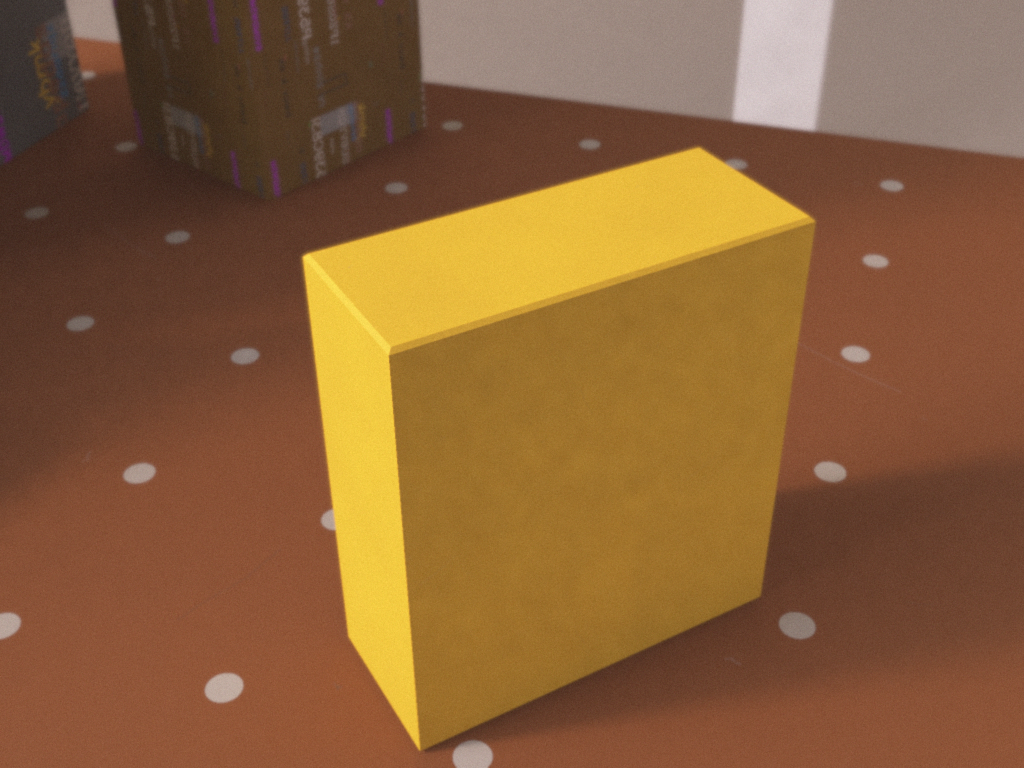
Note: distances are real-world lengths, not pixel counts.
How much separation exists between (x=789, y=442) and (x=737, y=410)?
3.41 inches

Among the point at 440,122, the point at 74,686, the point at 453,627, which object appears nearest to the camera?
the point at 453,627

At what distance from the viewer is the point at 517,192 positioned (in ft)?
1.41

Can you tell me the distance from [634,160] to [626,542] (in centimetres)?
23.6

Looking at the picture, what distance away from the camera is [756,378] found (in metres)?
0.23

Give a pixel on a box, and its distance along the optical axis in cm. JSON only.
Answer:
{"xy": [555, 427], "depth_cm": 21.4}

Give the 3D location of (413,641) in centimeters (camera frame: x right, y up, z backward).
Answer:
(-1.7, -4.5, -22.4)

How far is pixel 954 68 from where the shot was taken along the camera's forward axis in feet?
8.13

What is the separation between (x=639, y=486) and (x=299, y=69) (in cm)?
23.6

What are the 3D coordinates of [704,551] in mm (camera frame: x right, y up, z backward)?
(39, -34, -255)

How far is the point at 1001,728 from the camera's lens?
245 millimetres

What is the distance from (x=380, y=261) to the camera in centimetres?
20.9

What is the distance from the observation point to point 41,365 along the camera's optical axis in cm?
34.8

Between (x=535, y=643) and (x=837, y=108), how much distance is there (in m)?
2.24

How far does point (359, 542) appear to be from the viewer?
23.5cm

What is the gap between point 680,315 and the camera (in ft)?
0.71

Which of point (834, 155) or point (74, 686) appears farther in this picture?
point (834, 155)

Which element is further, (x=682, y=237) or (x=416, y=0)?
(x=416, y=0)
